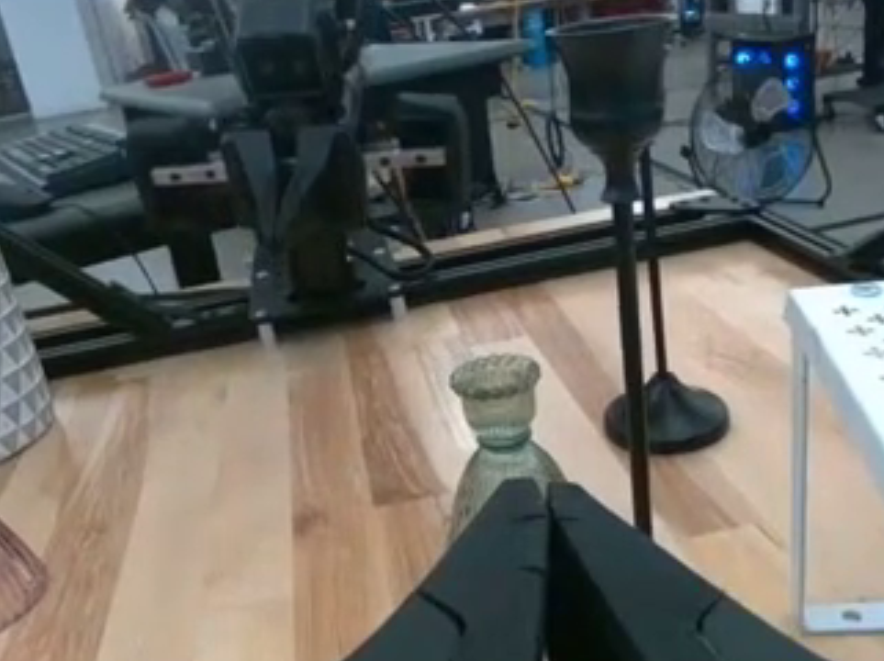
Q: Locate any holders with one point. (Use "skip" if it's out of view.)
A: (x=499, y=428)
